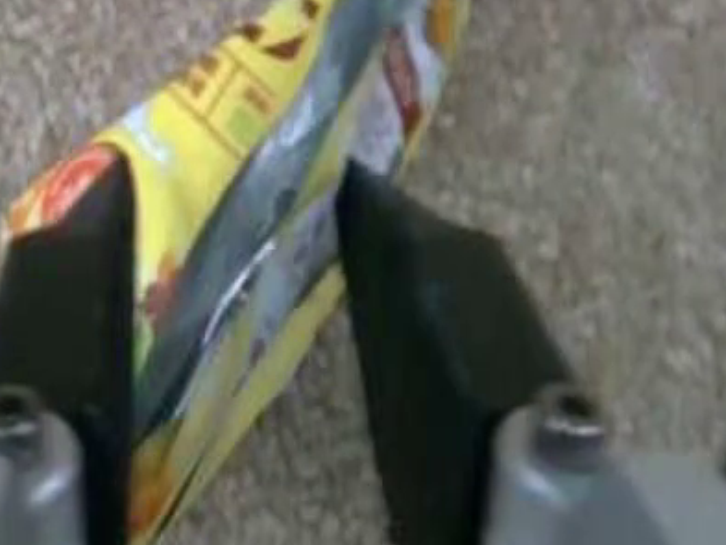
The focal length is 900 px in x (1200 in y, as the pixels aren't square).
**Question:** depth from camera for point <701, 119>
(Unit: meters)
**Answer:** about 0.158 m

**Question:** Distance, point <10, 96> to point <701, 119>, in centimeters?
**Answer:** about 12.3 cm

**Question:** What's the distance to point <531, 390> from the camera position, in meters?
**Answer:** about 0.093 m

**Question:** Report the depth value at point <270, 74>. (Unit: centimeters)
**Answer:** about 13.2 cm

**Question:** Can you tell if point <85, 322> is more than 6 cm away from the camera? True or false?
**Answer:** true

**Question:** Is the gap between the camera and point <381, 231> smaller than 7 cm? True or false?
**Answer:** false

